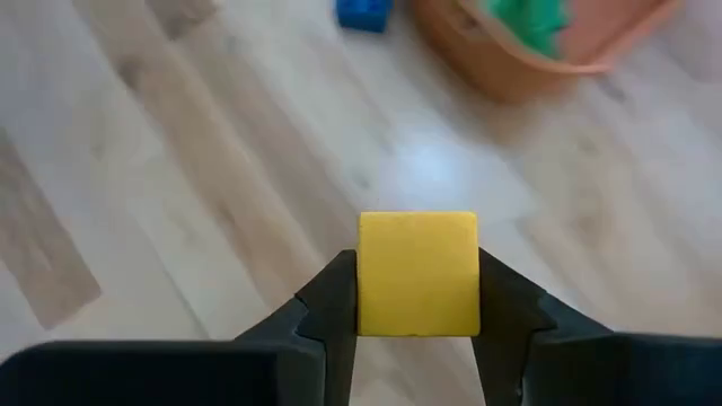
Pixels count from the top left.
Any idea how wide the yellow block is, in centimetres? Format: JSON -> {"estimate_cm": 2.9}
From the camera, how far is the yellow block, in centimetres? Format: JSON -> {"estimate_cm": 8.8}
